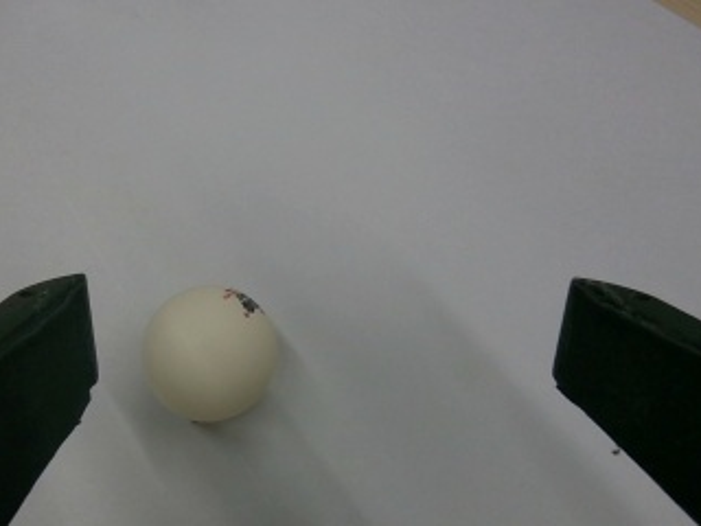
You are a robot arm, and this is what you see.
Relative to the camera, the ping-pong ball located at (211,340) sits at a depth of 13 centimeters.
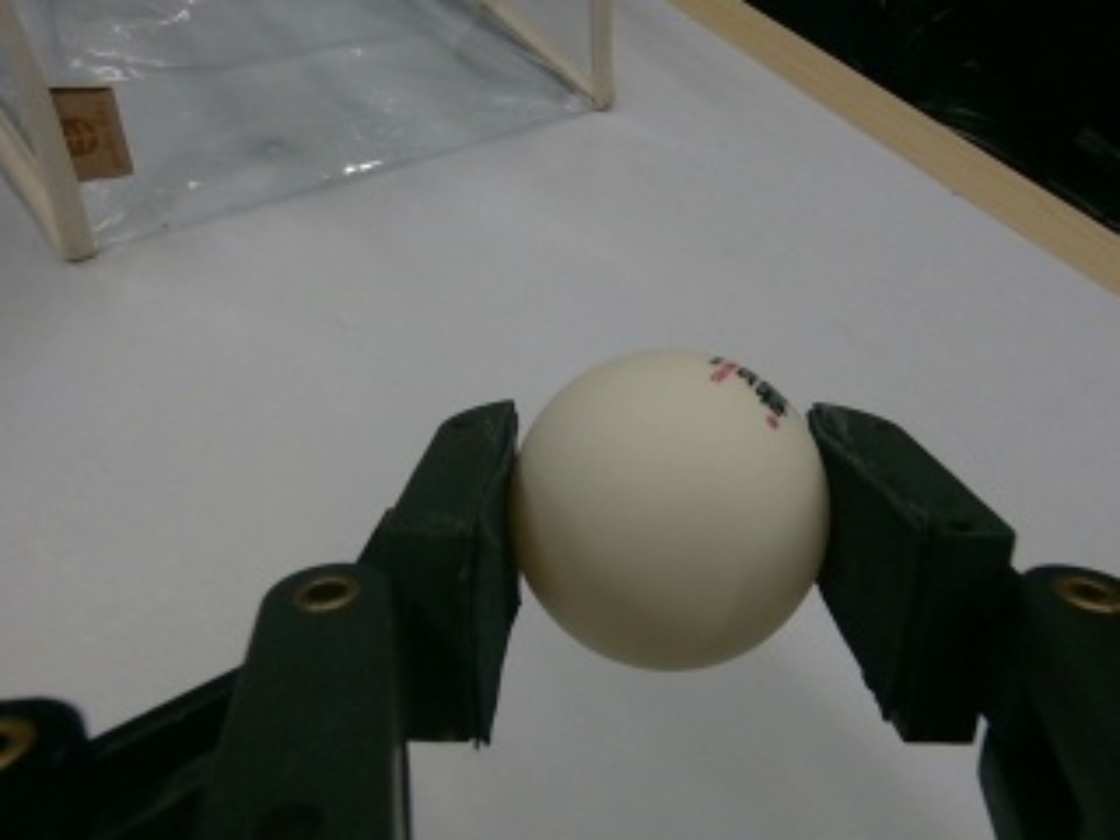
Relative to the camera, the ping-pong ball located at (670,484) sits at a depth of 8 centimeters.
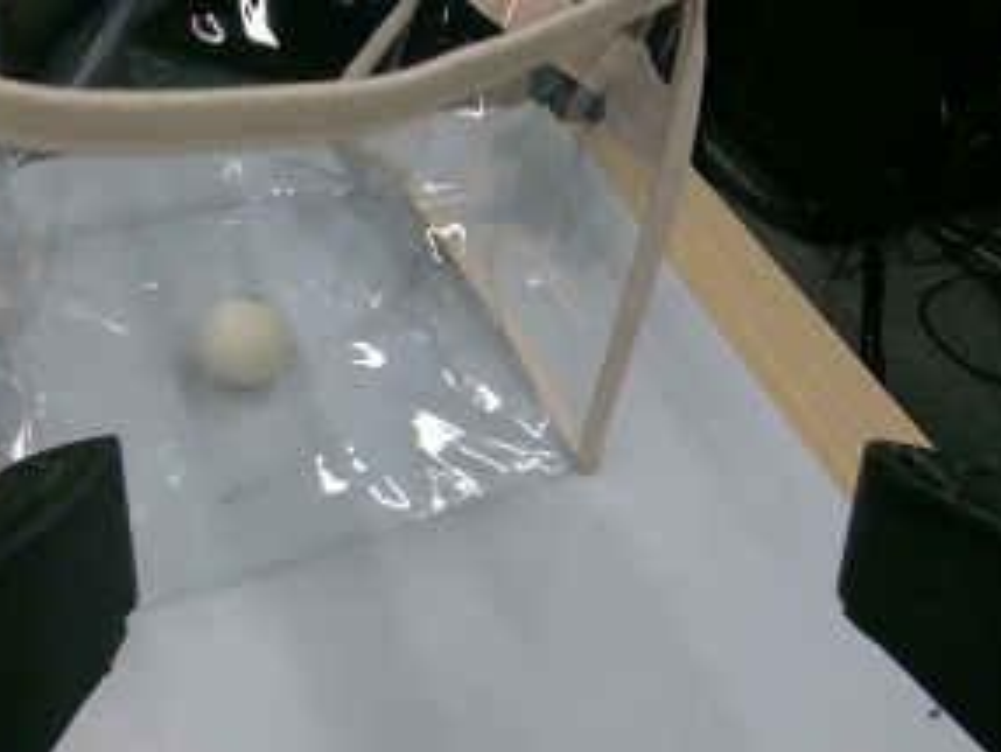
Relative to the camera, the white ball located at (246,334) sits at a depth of 33 centimeters.
